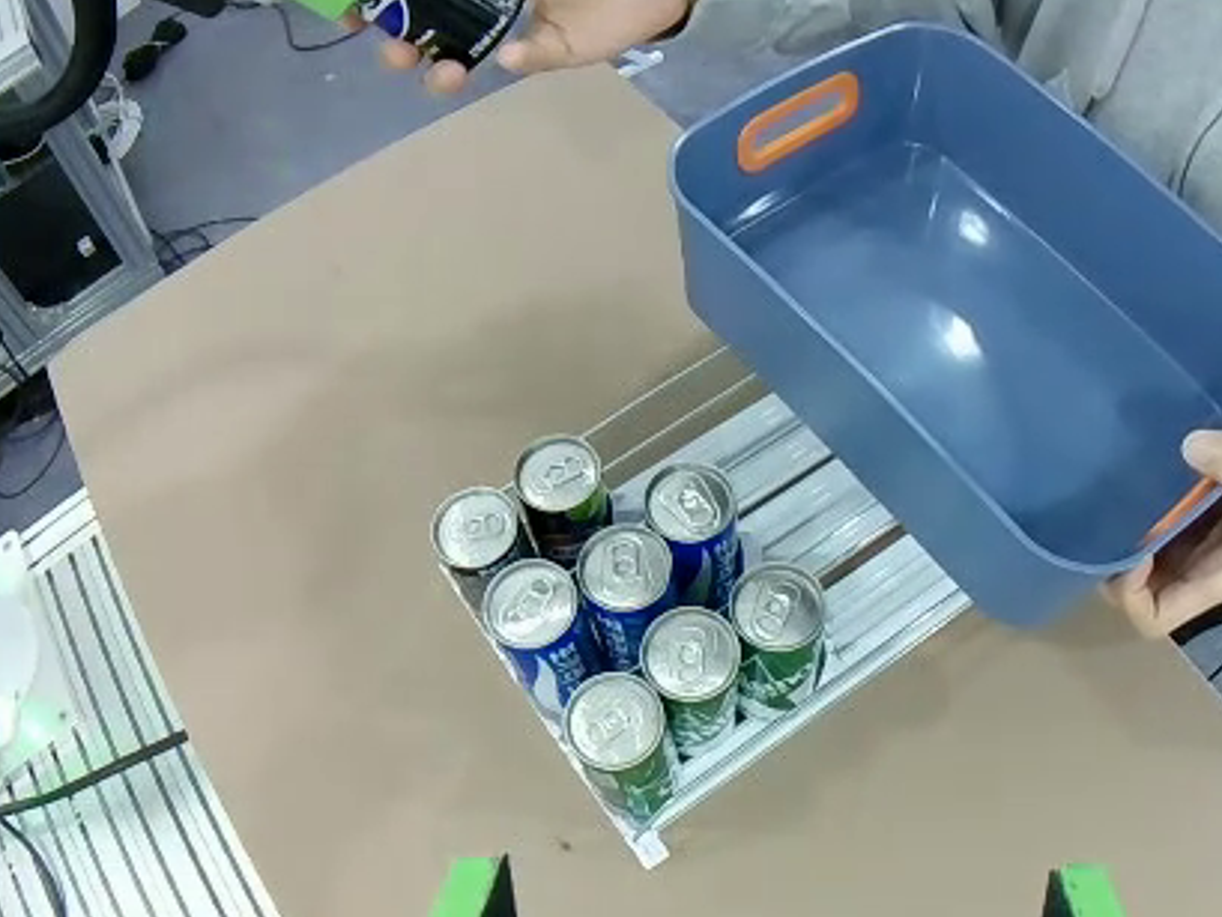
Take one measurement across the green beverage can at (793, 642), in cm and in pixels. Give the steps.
Real size ≈ 4.2 cm
Endpoints: (742, 642), (823, 642)
Size in the image = 823 - 742 = 81 px
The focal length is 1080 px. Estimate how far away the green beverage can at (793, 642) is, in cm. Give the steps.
Distance = focal length · real size / size in the image = 1080 · 4.2 / 81 = 56.0 cm
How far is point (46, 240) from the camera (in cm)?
166.2
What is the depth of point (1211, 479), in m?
0.423
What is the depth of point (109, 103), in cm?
203.1
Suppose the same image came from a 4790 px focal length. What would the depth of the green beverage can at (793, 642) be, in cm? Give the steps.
Distance = focal length · real size / size in the image = 4790 · 4.2 / 81 = 248.4 cm
